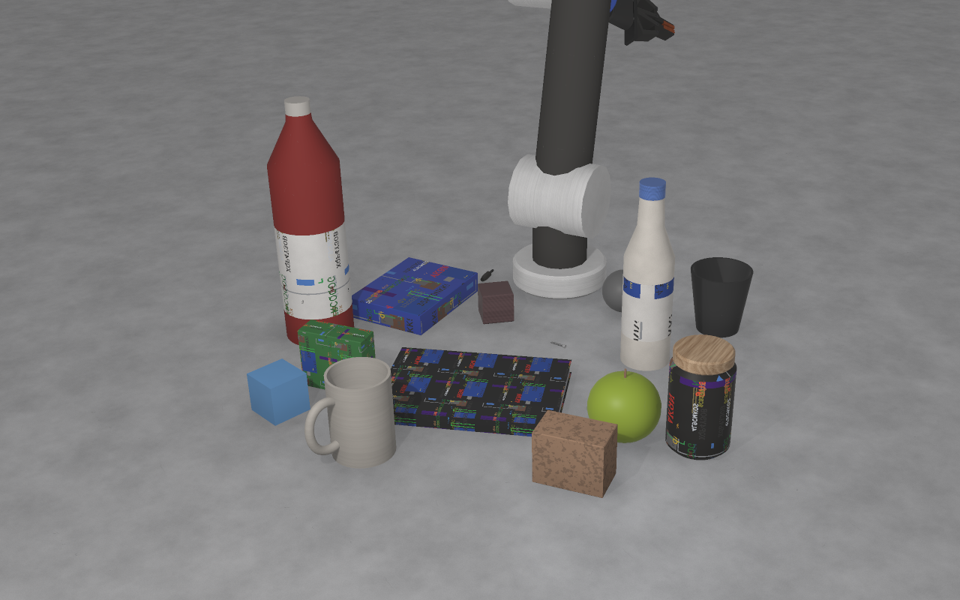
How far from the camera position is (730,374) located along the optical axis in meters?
1.132

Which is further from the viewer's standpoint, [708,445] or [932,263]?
[932,263]

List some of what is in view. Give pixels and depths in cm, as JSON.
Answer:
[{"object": "book", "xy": [476, 390], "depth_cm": 127.6}, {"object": "jar", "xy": [700, 397], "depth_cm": 113.1}]

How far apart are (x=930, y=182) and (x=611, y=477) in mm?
1036

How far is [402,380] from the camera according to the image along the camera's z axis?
1300 mm

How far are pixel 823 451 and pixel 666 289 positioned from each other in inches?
10.10

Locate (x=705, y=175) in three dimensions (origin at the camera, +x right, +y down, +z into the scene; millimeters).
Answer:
(392, -217, 1934)

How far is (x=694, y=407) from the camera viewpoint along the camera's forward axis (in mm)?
1139

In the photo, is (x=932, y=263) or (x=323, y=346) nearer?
(x=323, y=346)

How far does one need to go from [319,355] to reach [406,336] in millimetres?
164

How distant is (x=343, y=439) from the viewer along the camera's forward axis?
1.164m

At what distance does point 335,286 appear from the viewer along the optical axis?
1.390m

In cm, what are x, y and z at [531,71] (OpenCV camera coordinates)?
(11.9, -52.9, 257.1)

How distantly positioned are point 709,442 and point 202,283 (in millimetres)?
792

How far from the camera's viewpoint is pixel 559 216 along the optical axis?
57.99 inches

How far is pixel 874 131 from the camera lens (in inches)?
83.44

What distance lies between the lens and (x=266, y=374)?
1.261 meters

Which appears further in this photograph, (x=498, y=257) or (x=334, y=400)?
(x=498, y=257)
